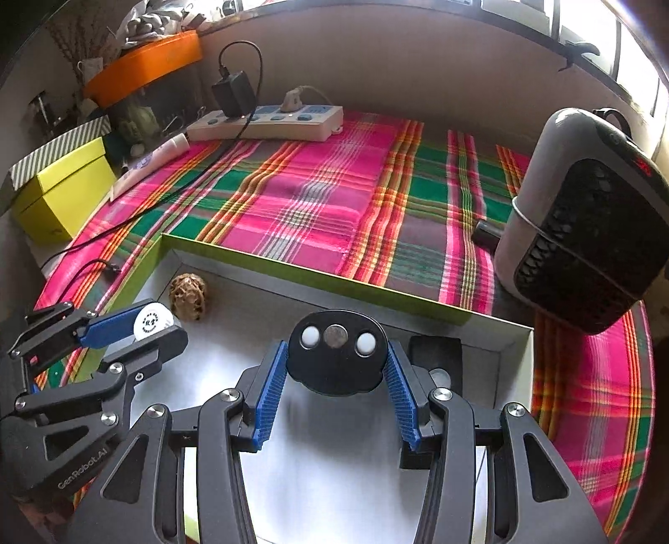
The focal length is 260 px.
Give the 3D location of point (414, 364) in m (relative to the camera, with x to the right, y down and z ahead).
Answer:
(0.038, 0.039, 0.110)

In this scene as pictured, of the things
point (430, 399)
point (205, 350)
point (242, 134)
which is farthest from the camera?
point (242, 134)

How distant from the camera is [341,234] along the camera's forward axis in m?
0.186

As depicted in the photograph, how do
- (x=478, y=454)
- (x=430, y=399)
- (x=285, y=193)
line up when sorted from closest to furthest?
1. (x=430, y=399)
2. (x=478, y=454)
3. (x=285, y=193)

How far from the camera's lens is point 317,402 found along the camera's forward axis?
0.123m

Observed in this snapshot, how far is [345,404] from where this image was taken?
121 millimetres

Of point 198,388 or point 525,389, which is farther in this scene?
point 198,388

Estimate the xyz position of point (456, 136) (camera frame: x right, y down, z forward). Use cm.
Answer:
(17.5, -20.4, 29.0)

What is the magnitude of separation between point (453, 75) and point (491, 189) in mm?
223

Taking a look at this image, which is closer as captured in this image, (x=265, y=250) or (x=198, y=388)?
(x=198, y=388)

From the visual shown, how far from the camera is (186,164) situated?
0.947ft

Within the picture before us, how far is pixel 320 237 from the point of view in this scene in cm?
18.7

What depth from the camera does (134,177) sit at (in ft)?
0.882

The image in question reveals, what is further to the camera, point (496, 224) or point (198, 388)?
point (496, 224)

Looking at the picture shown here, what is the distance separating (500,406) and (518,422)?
60 mm

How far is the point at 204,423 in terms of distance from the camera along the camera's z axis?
0.201ft

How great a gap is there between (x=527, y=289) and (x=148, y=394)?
25.0 centimetres

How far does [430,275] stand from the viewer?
162 mm

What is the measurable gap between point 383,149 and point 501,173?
0.480ft

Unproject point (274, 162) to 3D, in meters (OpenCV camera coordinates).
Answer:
(-0.063, -0.130, 0.256)

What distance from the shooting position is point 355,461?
104 mm

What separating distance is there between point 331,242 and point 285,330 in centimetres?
7.2

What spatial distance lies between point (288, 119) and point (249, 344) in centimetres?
27.7
